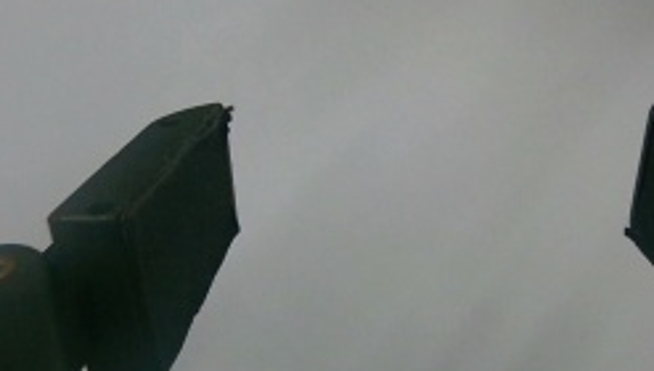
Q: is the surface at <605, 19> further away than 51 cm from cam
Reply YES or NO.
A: NO
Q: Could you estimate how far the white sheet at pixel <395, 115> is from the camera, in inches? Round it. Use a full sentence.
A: Looking through the camera, the white sheet at pixel <395, 115> is about 10 in away.
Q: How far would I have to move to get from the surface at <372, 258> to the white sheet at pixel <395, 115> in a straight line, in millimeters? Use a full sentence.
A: The estimated distance from the white sheet at pixel <395, 115> to the surface at <372, 258> is 69 mm.
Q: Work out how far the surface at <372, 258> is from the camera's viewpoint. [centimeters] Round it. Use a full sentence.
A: The z-distance from the camera to the surface at <372, 258> is 21 cm.
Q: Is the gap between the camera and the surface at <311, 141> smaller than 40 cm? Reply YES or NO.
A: YES
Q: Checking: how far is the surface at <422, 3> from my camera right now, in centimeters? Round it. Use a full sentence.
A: The range from the camera to the surface at <422, 3> is 29 cm.
